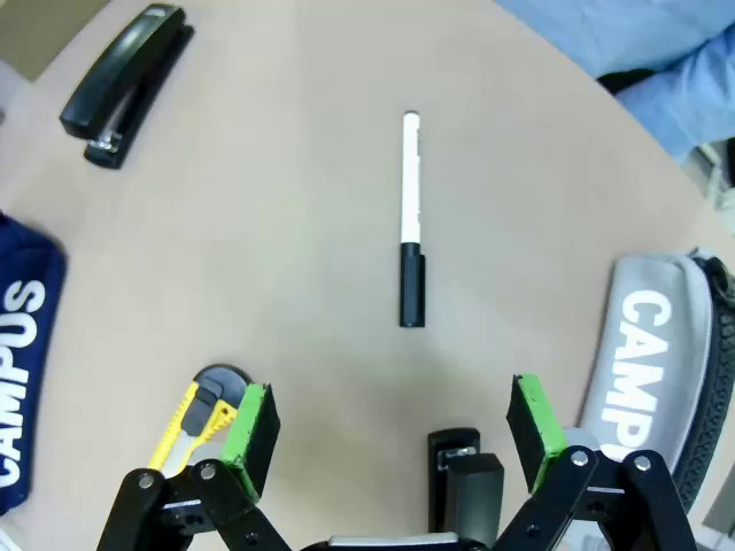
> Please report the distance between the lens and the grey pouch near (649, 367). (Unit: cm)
23.2
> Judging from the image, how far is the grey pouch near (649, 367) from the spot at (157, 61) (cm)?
39.0
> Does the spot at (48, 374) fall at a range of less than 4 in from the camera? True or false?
false
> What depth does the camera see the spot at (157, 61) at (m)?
0.231
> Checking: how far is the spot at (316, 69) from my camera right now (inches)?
10.2
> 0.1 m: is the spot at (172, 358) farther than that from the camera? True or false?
true
